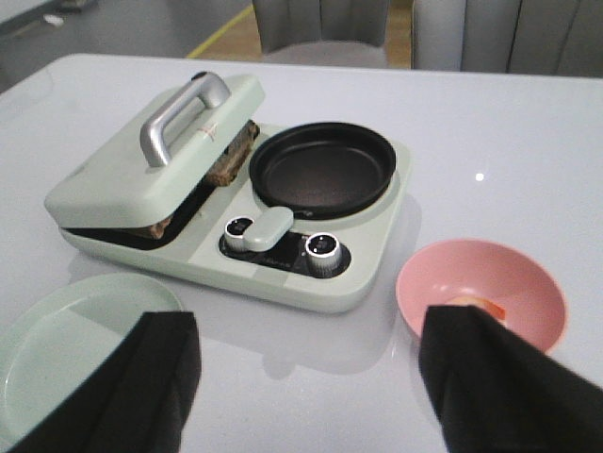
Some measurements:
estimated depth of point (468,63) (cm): 120.8
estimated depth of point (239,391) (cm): 40.7
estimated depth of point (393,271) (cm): 48.6
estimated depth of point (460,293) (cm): 43.0
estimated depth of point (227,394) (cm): 40.6
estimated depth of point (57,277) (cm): 53.1
